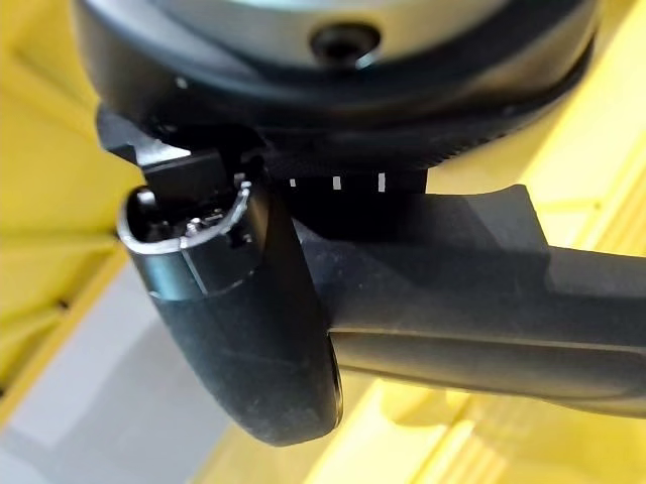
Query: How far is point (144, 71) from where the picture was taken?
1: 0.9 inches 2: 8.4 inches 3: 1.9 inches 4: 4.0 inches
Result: 3
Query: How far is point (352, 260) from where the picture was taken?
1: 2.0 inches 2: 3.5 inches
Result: 2
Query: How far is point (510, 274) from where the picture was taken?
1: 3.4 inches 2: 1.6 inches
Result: 1
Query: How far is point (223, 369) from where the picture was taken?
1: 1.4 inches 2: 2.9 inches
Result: 2
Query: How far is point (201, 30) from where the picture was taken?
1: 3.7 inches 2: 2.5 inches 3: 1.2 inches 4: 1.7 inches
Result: 4
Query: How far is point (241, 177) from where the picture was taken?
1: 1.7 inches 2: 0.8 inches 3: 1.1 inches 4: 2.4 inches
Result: 4
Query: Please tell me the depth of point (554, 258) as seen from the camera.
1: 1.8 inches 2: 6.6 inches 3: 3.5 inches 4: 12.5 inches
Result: 3
